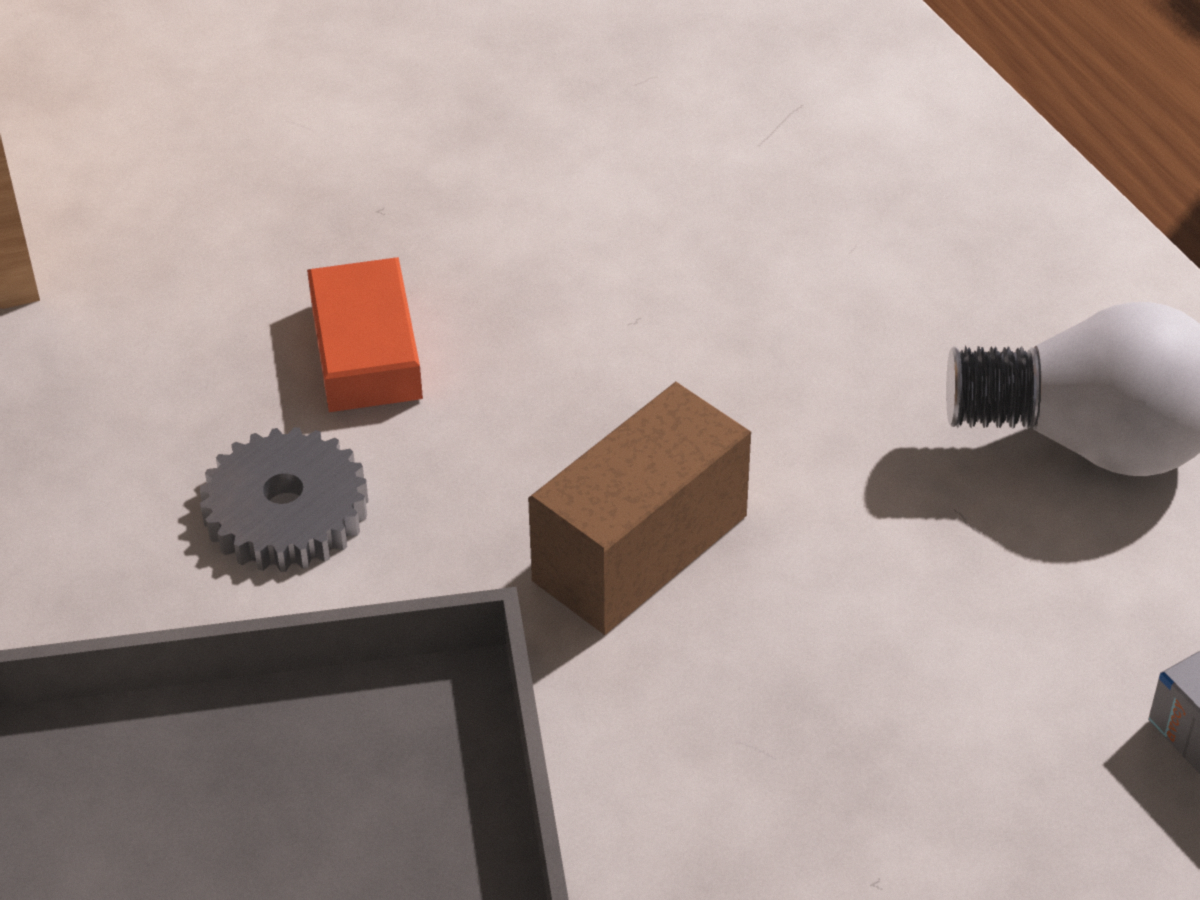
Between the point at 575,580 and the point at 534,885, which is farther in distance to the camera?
the point at 575,580

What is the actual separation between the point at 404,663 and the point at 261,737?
4.7 centimetres

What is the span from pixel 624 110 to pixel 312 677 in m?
0.271

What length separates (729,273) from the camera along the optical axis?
86.1cm

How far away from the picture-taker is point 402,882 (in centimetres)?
69.8

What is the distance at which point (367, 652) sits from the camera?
746mm

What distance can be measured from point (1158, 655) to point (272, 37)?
0.406 m

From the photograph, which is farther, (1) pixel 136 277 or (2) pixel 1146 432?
(1) pixel 136 277

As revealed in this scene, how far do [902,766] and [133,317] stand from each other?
0.990 ft

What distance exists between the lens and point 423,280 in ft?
2.820

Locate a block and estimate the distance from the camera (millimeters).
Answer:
(364, 334), 818 millimeters

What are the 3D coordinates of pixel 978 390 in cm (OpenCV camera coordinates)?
(11.5, -1.8, 77.8)

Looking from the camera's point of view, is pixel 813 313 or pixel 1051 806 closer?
pixel 1051 806

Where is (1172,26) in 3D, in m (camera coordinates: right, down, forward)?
(0.492, -0.364, 2.196)

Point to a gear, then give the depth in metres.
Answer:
[292, 523], 0.776 metres

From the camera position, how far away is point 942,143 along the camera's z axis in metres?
0.904

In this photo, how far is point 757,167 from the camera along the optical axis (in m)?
0.896

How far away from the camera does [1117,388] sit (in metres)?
0.763

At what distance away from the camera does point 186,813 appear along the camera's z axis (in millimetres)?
714
